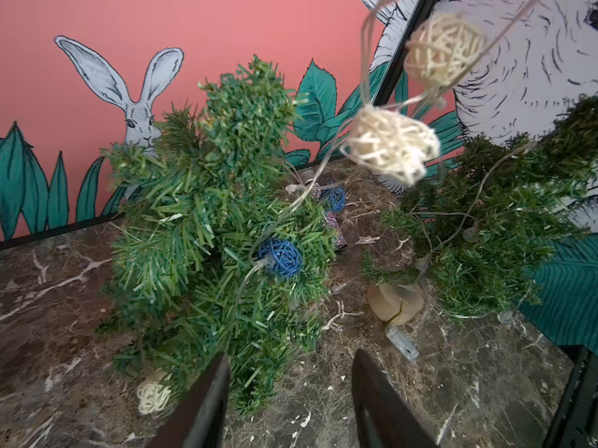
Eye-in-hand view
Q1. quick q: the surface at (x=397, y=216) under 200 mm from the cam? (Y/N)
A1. N

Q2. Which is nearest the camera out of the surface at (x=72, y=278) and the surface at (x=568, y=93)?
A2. the surface at (x=72, y=278)

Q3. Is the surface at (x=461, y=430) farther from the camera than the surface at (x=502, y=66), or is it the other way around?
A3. the surface at (x=502, y=66)

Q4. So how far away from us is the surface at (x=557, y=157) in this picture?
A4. 280 mm

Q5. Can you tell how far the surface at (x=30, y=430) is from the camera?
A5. 297 mm

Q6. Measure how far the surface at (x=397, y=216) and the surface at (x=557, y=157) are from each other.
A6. 176 mm

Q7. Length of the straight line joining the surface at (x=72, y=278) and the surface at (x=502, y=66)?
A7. 933 mm

